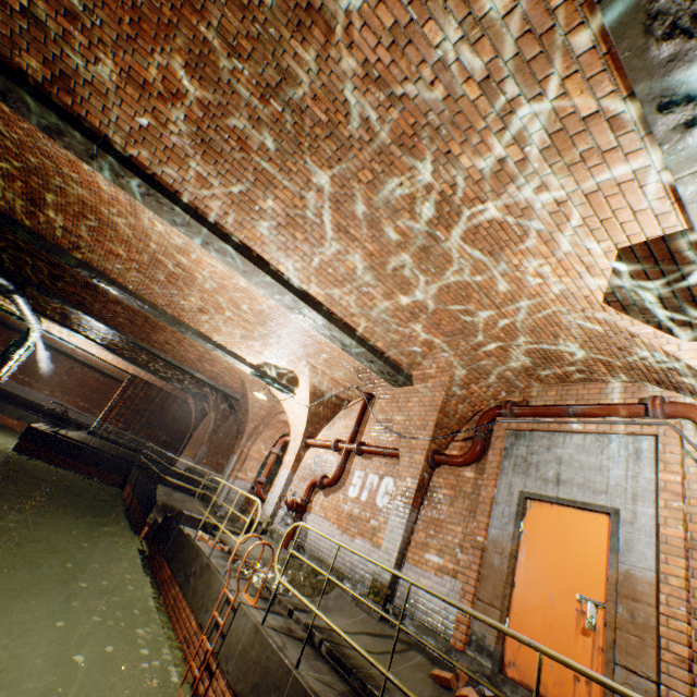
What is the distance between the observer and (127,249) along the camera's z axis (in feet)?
24.6

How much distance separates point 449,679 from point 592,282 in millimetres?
4929

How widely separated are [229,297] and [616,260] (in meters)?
6.86

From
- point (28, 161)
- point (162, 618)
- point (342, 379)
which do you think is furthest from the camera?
point (342, 379)

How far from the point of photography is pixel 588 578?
13.6 ft

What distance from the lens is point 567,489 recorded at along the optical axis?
4.80 meters

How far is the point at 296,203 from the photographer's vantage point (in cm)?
444

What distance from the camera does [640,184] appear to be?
264 cm

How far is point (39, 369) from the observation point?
86.2 feet

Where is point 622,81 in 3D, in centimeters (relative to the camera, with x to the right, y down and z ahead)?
(170, -166, 217)

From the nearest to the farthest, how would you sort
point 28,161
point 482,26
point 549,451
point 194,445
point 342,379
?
point 482,26 < point 549,451 < point 28,161 < point 342,379 < point 194,445

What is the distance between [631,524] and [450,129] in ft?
15.7

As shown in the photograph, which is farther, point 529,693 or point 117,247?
point 117,247

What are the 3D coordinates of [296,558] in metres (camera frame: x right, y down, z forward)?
(-1.19, 4.84, 8.05)

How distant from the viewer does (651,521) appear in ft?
13.1

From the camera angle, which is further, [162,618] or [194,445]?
[194,445]

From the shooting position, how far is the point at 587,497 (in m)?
4.58

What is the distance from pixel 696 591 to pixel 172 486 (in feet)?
55.2

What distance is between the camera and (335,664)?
441 centimetres

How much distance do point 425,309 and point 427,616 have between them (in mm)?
4719

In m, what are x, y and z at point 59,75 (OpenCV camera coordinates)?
(-3.22, -3.04, 3.88)

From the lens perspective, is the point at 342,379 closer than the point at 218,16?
No

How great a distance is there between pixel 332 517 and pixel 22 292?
14.4 m
